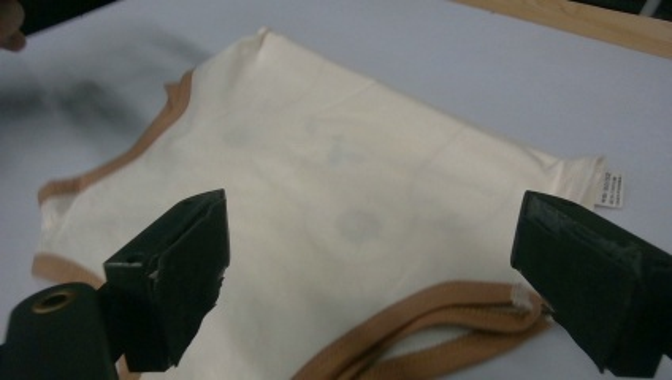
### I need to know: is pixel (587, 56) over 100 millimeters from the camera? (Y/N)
Y

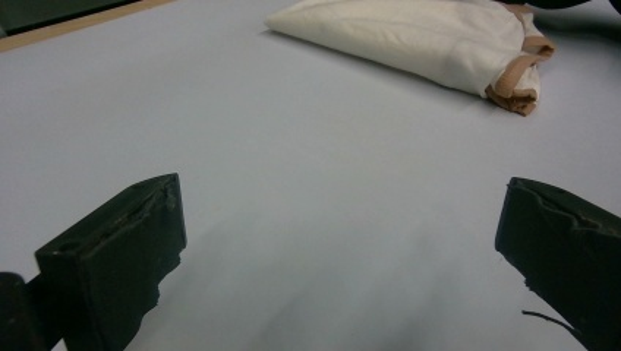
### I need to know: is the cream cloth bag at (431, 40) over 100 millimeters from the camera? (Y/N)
Y

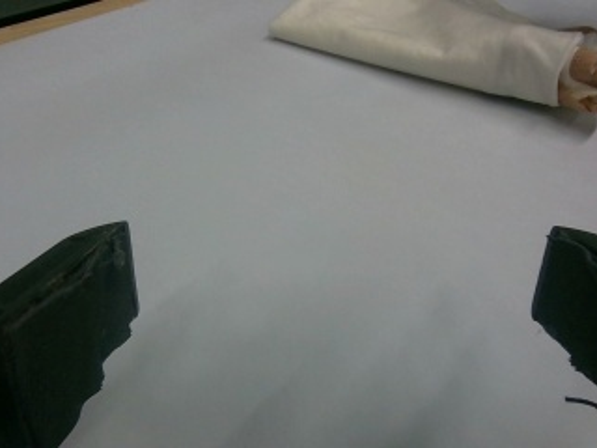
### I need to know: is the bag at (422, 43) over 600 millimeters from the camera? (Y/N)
N

